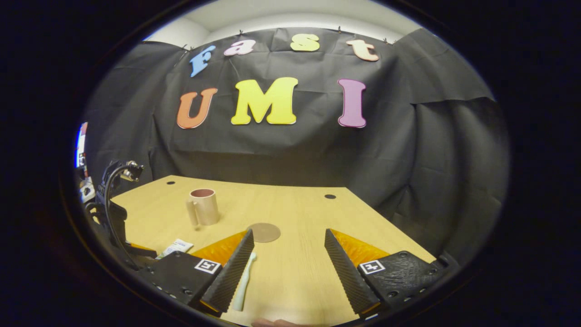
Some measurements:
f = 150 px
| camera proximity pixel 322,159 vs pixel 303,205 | pixel 303,205 |
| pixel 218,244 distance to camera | 9.8 centimetres |
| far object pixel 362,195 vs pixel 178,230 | pixel 362,195 |
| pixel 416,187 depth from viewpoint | 55.1 centimetres |
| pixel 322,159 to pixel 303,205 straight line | 28.9 centimetres |
